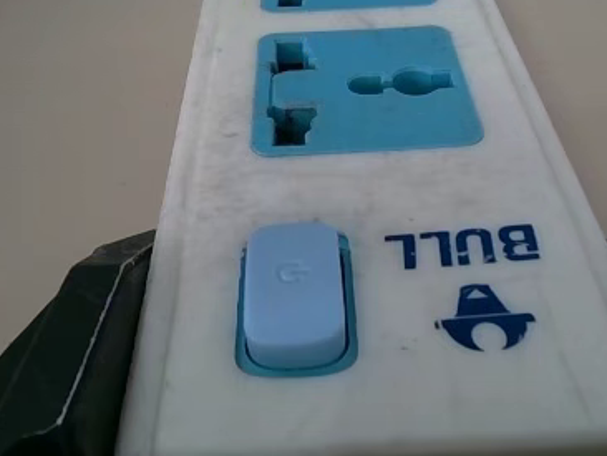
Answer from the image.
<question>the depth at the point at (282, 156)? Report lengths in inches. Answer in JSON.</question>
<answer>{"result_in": 3.5}</answer>
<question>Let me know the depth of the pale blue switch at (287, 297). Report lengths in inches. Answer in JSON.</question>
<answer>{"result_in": 2.7}</answer>
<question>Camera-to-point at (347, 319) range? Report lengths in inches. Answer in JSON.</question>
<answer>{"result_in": 2.7}</answer>
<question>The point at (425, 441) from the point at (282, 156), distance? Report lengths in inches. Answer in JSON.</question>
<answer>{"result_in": 1.7}</answer>
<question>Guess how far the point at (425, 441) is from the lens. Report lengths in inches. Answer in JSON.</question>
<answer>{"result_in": 2.5}</answer>
